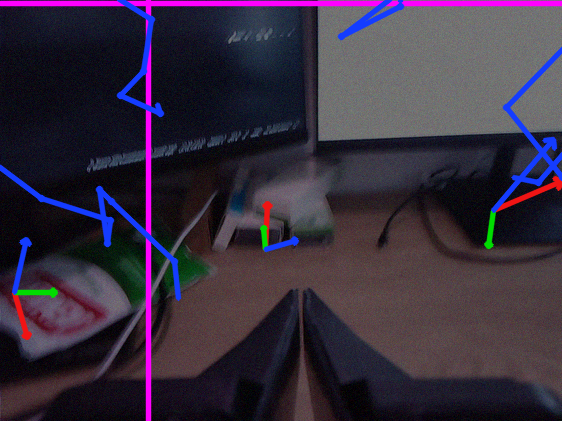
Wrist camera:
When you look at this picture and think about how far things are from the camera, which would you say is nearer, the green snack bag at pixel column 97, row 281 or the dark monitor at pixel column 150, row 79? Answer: The dark monitor sits closer.
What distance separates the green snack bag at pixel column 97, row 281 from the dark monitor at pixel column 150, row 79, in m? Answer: It's about 0.194 m.
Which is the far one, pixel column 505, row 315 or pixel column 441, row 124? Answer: Pixel column 441, row 124, by depth.
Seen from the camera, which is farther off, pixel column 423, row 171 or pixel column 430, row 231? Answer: Pixel column 423, row 171 is the more distant one.
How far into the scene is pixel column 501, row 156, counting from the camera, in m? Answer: Approximately 0.542 m.
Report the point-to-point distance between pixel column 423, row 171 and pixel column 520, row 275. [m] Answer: That's roughly 0.216 m.
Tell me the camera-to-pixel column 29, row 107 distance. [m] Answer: 0.286 m or so.
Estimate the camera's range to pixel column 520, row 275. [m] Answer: About 0.411 m from the camera.
